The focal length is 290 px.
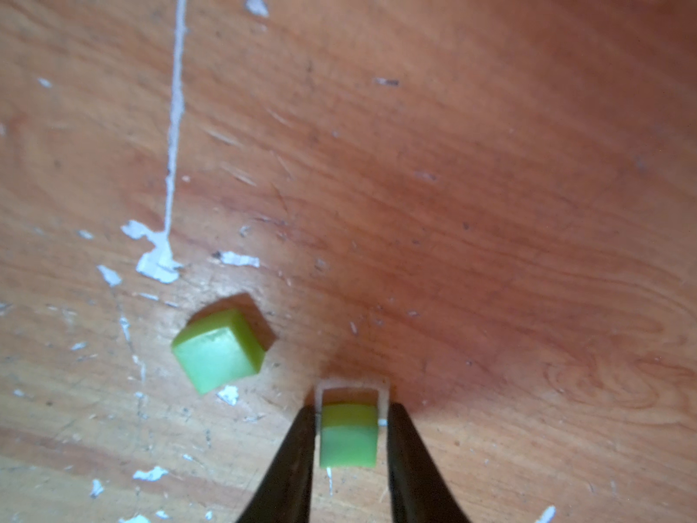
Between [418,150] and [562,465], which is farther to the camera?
[562,465]

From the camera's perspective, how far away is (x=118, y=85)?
0.065 m

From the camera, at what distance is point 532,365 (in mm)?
96

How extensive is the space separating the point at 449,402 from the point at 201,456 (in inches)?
3.43

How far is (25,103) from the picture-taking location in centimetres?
6.6

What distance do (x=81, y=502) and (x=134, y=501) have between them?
0.060ft

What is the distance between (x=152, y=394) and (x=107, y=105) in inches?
3.06

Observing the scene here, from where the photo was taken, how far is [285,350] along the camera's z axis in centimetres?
9.0

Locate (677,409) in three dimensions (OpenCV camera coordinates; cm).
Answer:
(11.9, 5.0, 10.5)

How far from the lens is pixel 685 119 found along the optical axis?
0.072m

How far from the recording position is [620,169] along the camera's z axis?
7.5 centimetres

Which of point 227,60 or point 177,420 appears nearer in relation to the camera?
point 227,60

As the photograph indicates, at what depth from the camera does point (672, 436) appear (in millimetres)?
109

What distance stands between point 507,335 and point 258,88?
0.095m

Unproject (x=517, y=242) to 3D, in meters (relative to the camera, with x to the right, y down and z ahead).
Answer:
(0.047, -0.005, 0.081)

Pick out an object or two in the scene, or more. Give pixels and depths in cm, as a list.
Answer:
- small green cover (348, 442): 9.1 cm

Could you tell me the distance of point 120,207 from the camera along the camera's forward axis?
74 mm
